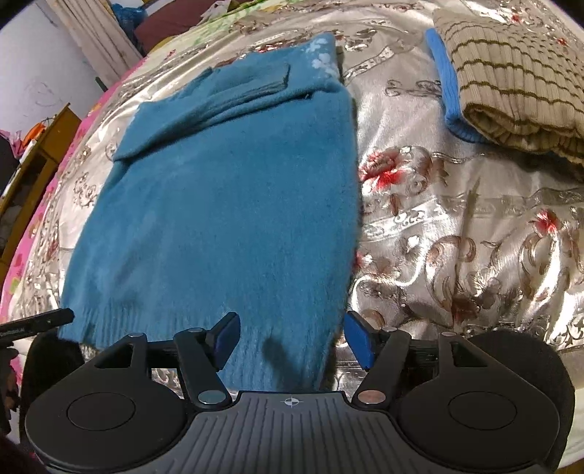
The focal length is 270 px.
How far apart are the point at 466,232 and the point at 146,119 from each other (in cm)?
51.7

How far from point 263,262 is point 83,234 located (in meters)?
0.341

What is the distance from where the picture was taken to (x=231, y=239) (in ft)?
0.760

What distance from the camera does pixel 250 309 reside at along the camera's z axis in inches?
7.64

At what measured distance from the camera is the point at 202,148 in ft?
1.044

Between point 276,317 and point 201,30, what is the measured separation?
130.7cm

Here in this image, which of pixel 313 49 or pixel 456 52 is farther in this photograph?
pixel 313 49

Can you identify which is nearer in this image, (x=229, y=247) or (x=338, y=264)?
(x=338, y=264)

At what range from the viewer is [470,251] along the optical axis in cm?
16.3

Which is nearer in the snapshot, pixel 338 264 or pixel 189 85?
pixel 338 264

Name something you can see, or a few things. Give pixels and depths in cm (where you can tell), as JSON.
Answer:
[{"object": "wooden cabinet", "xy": [33, 160]}, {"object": "blue cuff", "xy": [451, 100], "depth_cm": 20.0}]

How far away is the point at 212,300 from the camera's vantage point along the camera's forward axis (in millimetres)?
207

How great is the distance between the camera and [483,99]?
0.145 metres

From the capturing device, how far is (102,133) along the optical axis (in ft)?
1.839

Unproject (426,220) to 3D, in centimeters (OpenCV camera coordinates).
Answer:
(9.3, -2.2, 17.5)

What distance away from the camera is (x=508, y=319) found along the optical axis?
14.6cm

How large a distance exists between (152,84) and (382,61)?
23.42 inches

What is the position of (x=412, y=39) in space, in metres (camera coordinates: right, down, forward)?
(0.186, -0.335, 0.300)
